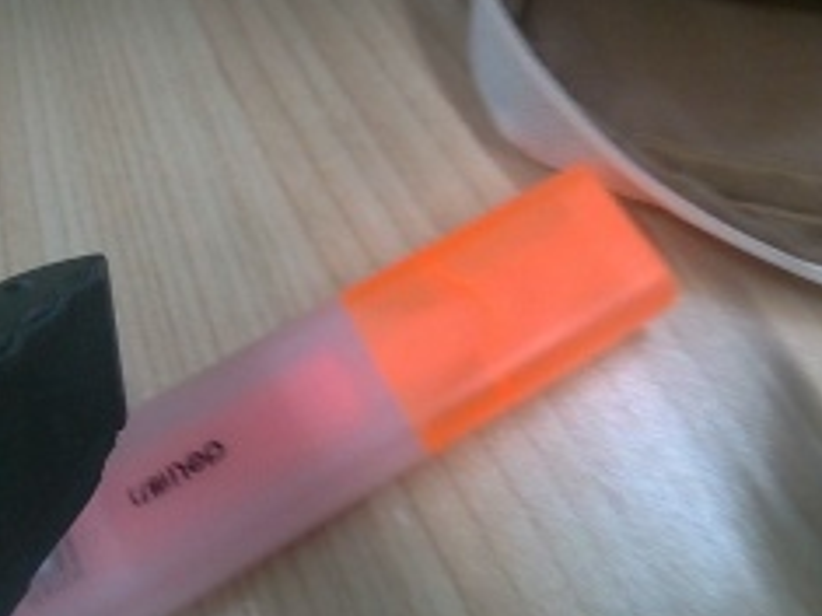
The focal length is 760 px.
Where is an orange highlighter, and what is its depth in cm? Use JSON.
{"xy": [257, 449], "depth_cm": 9.6}
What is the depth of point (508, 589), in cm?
9.9
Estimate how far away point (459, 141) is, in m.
0.130
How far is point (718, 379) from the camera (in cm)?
10.9
